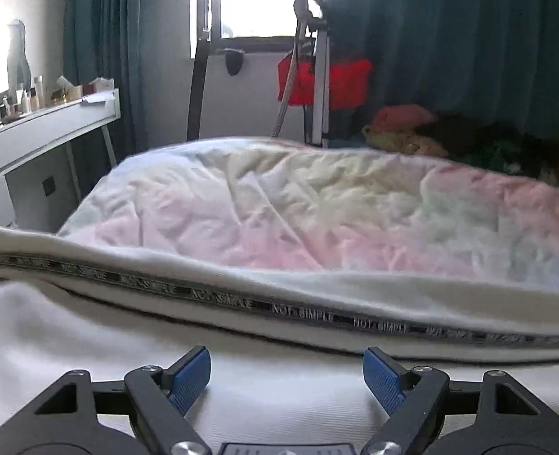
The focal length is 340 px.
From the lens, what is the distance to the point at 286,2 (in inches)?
57.08

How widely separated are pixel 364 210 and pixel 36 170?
168.8cm

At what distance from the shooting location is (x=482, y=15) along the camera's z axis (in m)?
1.15

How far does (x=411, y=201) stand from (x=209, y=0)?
1692mm

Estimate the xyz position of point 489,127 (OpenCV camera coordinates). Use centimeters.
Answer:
(86.2, -44.6, 115.5)

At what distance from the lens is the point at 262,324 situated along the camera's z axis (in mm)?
154

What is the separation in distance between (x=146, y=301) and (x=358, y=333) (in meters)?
0.11

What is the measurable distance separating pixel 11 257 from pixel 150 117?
6.002 feet

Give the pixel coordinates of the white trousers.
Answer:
(60, 341)

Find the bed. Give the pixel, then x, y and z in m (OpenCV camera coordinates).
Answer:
[330, 211], at (0.064, -0.021, 0.419)

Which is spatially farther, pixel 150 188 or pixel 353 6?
pixel 353 6

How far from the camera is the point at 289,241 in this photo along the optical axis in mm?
360

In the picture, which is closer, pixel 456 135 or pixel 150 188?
pixel 150 188

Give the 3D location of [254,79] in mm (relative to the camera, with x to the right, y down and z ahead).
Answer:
(-131, -779, 1635)

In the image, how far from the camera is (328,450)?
0.06m

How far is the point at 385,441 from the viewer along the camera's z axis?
0.06 m

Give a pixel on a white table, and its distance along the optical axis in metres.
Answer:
[29, 147], 0.939 metres

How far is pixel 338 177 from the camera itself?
491 millimetres

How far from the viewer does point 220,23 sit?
1.56 metres

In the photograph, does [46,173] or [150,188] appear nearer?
[150,188]
